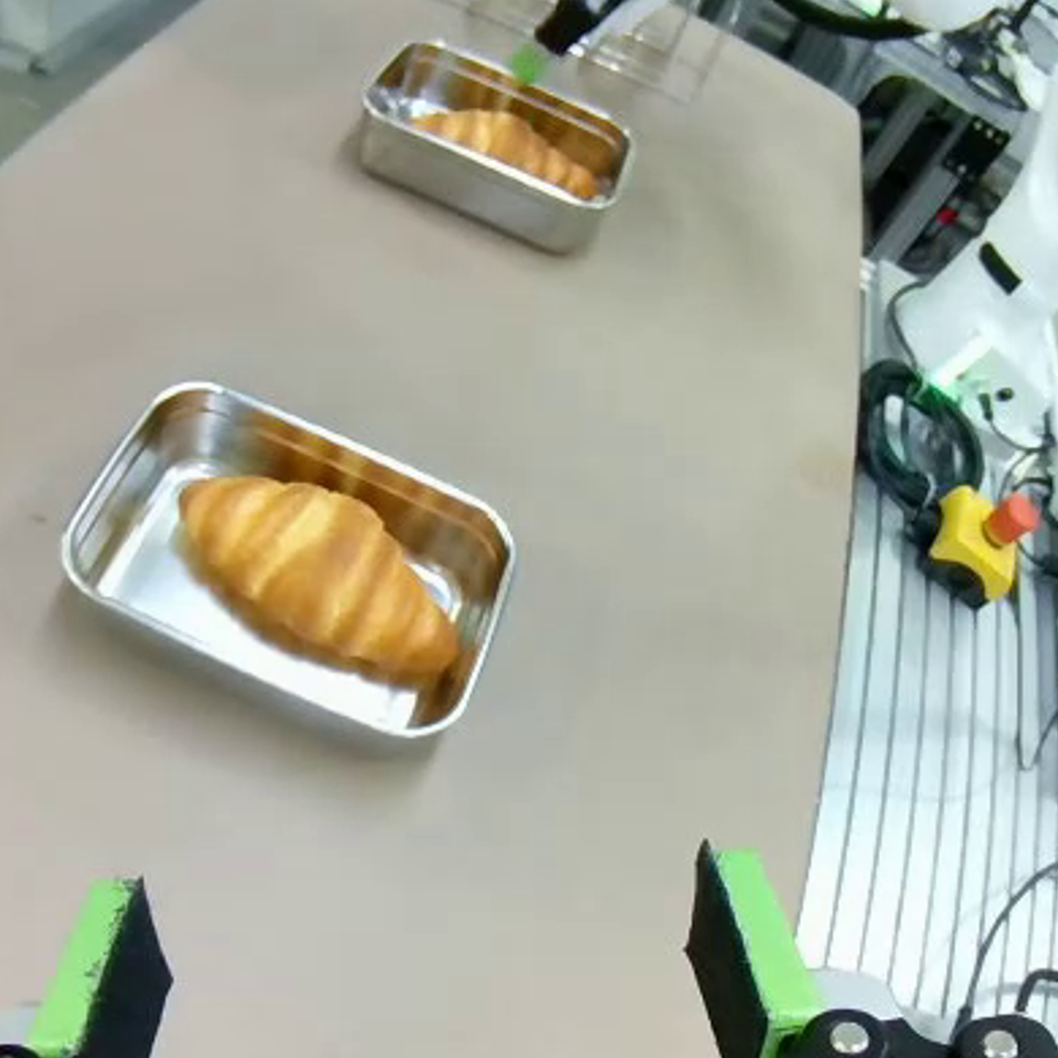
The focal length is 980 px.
**Question:** open gripper how much for the golden croissant at (299, 552), in millimeters? Digits only.
**Answer:** 70

**Question:** Check the length of the golden croissant at (299, 552). (in millimeters) Digits only.
**Answer:** 126

**Question:** Quick one: depth of the golden croissant at (299, 552), in millimeters? Digits only.
**Answer:** 437

